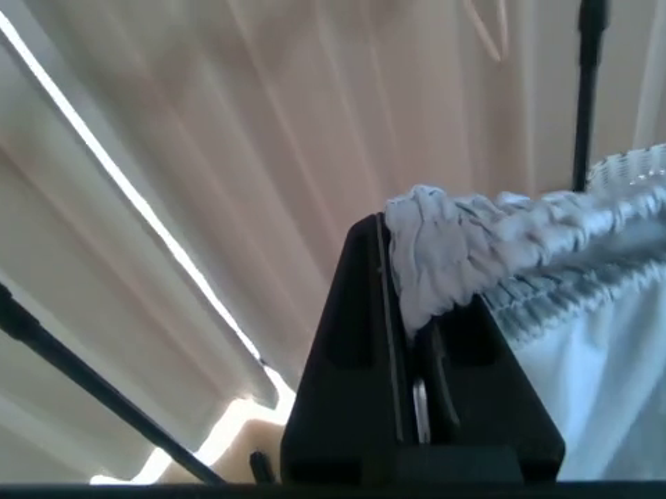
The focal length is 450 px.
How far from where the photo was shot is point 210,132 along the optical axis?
0.726 metres

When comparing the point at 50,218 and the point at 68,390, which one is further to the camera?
the point at 68,390

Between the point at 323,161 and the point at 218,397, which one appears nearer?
the point at 323,161

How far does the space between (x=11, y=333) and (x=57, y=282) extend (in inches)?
14.36

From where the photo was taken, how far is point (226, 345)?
96.1cm

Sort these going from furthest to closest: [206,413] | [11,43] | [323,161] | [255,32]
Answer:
[206,413] > [323,161] > [255,32] > [11,43]

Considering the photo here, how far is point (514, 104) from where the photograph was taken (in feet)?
2.984

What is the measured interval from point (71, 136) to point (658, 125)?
141.7cm

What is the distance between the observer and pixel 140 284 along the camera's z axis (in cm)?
82.9

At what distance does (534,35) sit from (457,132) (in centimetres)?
23.2

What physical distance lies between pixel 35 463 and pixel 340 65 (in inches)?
39.87

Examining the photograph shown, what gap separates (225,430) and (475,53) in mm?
1032

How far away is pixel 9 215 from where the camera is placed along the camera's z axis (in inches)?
26.57

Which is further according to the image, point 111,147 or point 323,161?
point 323,161

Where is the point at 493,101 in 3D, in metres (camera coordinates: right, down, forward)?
(0.326, -0.301, 0.888)

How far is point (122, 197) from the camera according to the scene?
70.5cm

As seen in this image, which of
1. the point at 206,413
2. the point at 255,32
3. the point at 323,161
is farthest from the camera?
the point at 206,413

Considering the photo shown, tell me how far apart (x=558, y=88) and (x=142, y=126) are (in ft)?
2.752

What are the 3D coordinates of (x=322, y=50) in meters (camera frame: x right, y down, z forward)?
(-0.016, -0.312, 0.699)

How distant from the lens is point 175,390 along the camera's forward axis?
1000 mm

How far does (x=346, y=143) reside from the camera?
0.800 meters

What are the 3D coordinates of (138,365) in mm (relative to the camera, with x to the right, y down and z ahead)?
(-390, 232, 916)

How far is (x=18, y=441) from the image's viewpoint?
91.8 cm
